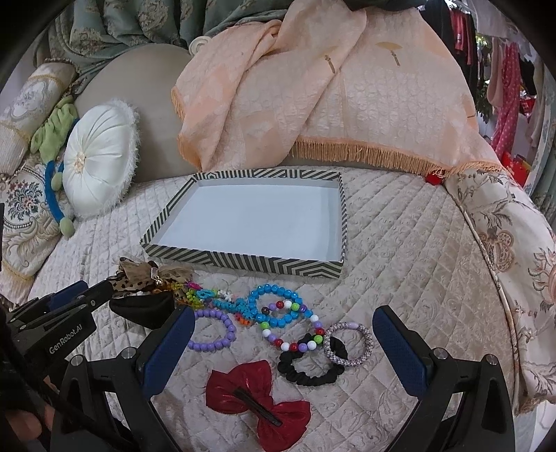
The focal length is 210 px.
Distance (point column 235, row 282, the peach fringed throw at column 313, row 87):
0.413 m
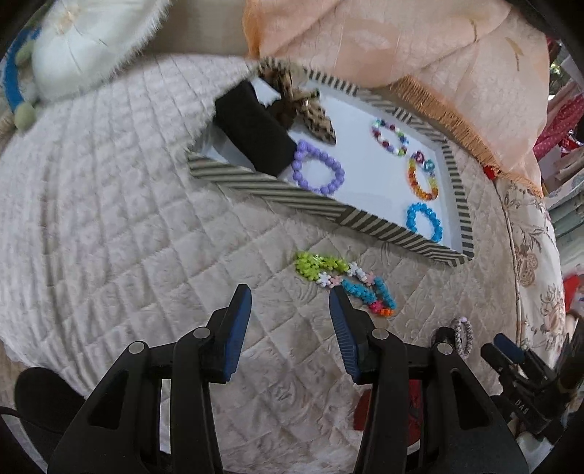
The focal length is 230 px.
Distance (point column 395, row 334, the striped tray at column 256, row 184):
0.188 m
